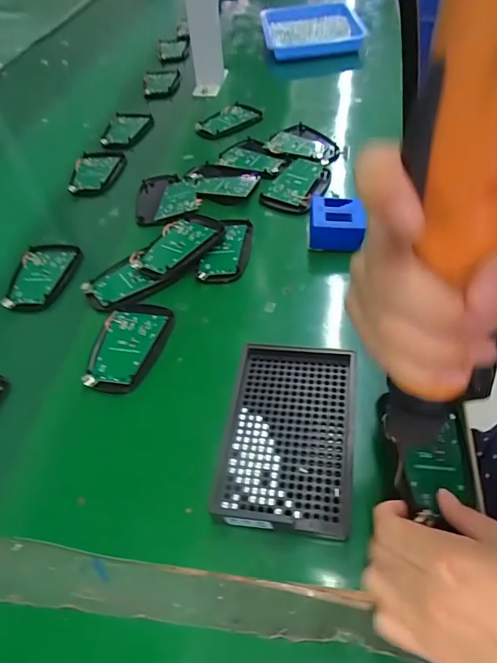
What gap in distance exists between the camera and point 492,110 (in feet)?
0.381

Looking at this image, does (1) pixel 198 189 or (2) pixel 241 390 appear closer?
(2) pixel 241 390

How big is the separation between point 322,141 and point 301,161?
6.4 centimetres

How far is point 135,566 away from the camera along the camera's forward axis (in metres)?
0.266

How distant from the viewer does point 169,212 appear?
500 mm

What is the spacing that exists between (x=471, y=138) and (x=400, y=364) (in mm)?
80

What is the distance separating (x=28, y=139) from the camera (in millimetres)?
891

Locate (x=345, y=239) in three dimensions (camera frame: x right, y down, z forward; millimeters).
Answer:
(97, -91, 425)

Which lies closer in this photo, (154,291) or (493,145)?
(493,145)

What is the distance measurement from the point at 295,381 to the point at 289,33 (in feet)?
2.498

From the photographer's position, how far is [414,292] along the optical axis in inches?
5.73

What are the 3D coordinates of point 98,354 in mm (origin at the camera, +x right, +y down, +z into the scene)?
(-132, 21, 378)

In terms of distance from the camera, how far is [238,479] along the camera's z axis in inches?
11.11

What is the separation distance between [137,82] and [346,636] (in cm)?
81.5

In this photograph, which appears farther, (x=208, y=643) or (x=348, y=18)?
(x=348, y=18)

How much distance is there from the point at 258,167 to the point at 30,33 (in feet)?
2.941

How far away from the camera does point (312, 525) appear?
0.257 meters

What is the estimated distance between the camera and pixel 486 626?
17.6cm

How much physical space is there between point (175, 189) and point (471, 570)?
482 millimetres

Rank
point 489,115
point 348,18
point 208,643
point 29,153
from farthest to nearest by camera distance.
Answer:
point 29,153 > point 348,18 > point 208,643 > point 489,115

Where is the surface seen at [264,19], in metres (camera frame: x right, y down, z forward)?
(0.032, -0.598, 0.862)

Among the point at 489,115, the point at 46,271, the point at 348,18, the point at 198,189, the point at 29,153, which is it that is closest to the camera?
the point at 489,115

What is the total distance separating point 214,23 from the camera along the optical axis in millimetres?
655
